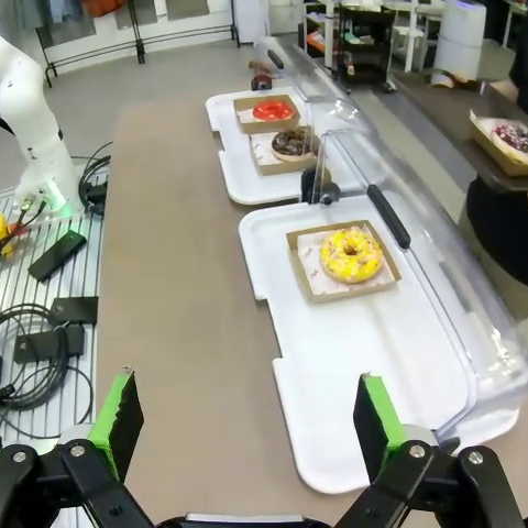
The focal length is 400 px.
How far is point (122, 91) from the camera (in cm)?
311.5
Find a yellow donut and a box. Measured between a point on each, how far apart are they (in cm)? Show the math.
Yellow donut: at (351, 253), depth ≈ 59.7 cm
Box: at (314, 281), depth ≈ 59.0 cm
Difference in the image plane ≈ 7.5 cm
Depth difference = 59.7 − 59.0 = 0.7 cm
Straight-line distance = √(difference in the image plane² + depth difference²) = √(7.5² + 0.7²) = 7.5 cm
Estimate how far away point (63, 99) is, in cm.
322.0
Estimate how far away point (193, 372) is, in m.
0.517
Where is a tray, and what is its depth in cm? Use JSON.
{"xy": [397, 334], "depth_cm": 51.0}
